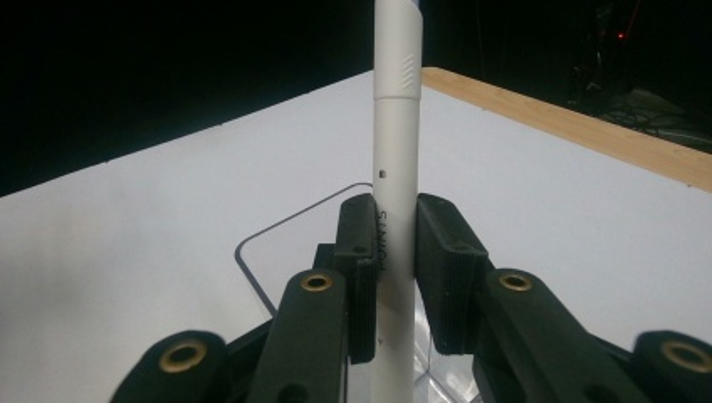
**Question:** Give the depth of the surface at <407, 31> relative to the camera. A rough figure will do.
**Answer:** 3 inches

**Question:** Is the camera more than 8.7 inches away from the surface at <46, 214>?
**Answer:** yes

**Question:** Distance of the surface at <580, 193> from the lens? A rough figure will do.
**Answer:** 11 inches

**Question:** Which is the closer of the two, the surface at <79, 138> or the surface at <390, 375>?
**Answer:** the surface at <390, 375>

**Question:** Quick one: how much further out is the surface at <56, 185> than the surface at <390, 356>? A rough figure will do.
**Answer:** 11 inches

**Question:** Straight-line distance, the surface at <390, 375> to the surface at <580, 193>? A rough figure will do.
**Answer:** 11 inches

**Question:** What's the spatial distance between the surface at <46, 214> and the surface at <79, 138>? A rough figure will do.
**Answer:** 7 inches

